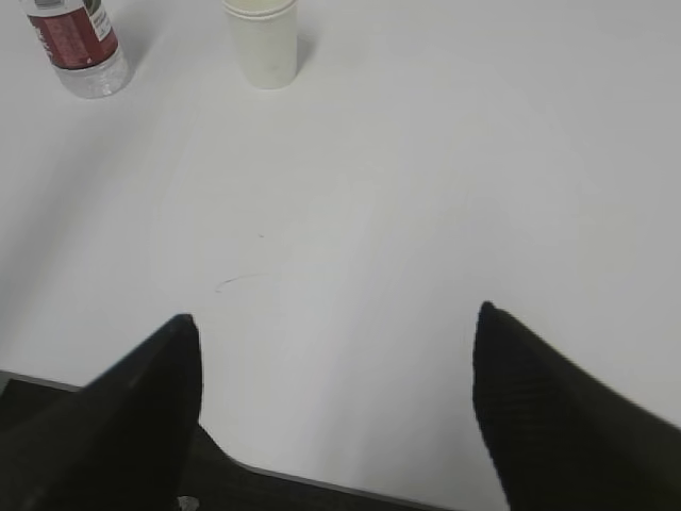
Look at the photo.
quick q: the cup under 300 millimetres from the cam? True or false?
false

